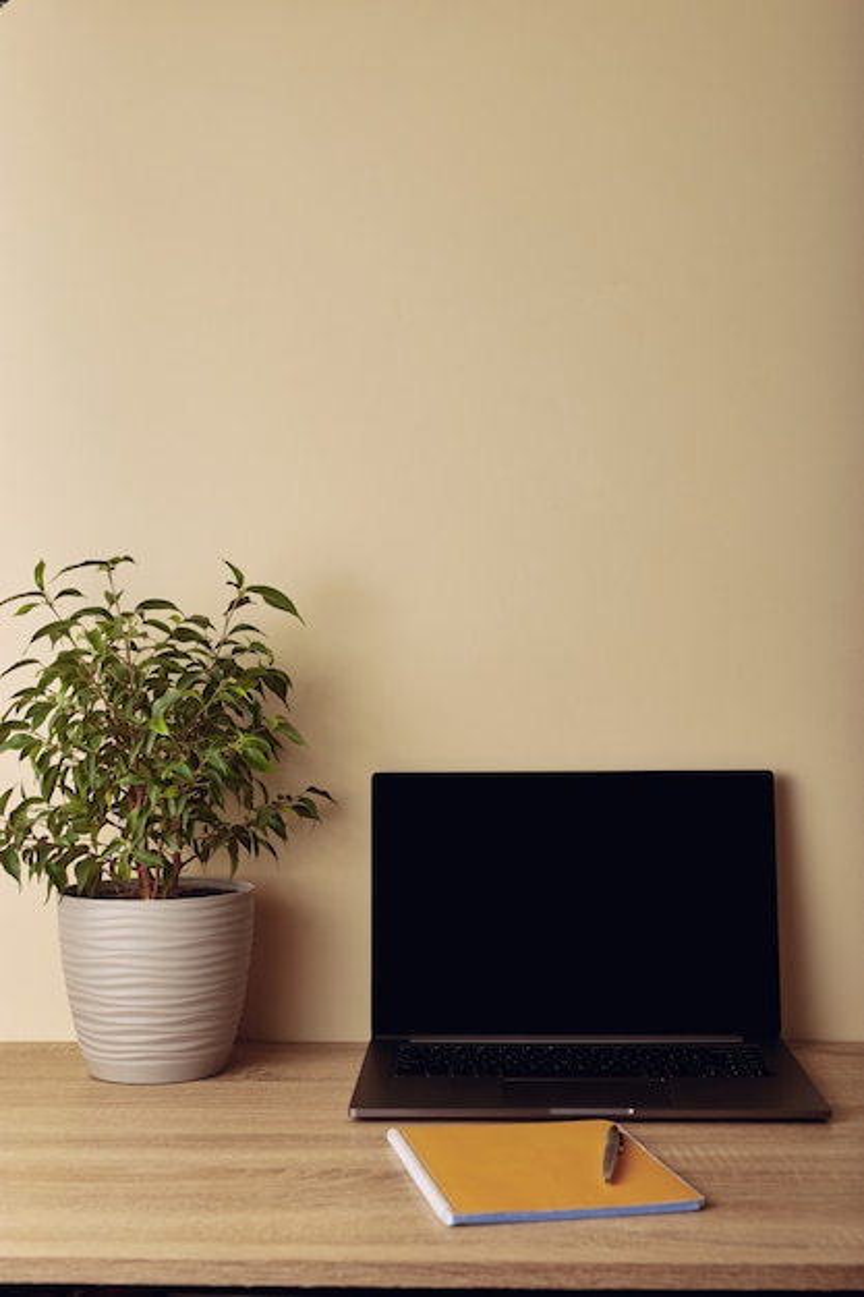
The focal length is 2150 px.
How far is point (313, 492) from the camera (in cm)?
195.9
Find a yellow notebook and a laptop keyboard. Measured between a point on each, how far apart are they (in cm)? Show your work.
Yellow notebook: pixel (537, 1173), depth: about 155.9 cm
Laptop keyboard: pixel (577, 1059), depth: about 180.0 cm
Difference across the image: about 5.8 cm
Depth difference = 180.0 - 155.9 = 24.1 cm
Total distance = sqrt(difference across the image^2 + depth difference^2) = sqrt(5.8^2 + 24.1^2) = 24.8 cm
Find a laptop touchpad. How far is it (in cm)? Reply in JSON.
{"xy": [587, 1097], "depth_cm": 170.9}
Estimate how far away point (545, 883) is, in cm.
188.7
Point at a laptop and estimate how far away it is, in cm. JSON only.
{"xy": [577, 949], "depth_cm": 187.9}
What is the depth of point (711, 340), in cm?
194.4
